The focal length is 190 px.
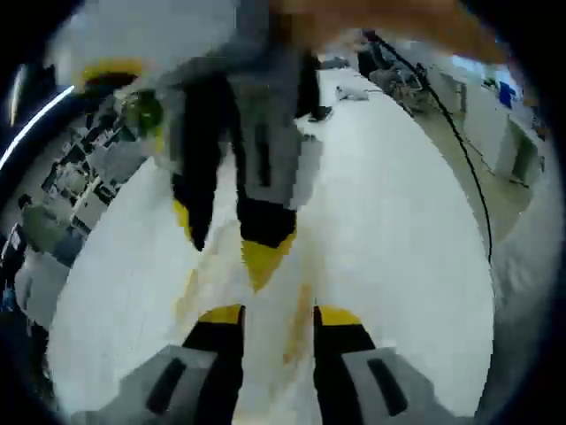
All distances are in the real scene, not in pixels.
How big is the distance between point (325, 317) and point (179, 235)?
1.208 feet

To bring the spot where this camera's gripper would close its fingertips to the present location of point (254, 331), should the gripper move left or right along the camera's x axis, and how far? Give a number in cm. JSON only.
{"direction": "left", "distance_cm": 2.9}

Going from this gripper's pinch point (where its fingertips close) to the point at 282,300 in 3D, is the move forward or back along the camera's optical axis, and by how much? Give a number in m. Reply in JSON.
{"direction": "forward", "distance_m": 0.084}

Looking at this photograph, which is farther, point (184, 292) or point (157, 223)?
point (157, 223)

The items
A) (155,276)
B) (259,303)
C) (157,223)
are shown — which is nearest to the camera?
(259,303)

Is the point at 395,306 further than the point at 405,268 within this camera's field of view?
No

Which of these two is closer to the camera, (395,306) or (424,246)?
(395,306)

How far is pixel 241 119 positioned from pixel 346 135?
16.27 inches

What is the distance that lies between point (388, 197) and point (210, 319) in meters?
0.279

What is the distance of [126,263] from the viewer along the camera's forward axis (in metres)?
0.372

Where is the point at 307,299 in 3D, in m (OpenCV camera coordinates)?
(0.030, 0.092, 0.199)

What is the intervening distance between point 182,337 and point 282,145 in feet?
0.908

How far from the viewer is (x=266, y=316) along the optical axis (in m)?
0.199

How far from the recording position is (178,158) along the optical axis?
9.9 cm

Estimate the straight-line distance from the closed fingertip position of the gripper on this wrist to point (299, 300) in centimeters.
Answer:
9.2

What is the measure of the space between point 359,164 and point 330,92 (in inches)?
25.80

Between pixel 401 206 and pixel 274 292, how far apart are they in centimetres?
21.5

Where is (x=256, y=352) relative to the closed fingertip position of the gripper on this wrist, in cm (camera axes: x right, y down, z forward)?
(-2.6, 10.0, 4.5)

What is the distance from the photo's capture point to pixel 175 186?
115 millimetres

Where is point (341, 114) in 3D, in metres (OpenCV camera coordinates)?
(0.193, -0.332, 0.508)

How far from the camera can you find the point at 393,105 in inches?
19.23

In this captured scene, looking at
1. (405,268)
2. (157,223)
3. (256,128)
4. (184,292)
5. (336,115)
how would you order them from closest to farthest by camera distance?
(256,128) → (405,268) → (184,292) → (157,223) → (336,115)

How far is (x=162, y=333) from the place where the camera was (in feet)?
0.689

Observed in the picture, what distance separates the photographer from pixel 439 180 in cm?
23.4

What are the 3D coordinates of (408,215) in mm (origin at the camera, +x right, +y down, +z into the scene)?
(180, -5, 221)

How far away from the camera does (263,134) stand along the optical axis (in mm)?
70

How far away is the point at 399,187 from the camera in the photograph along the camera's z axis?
25.7cm
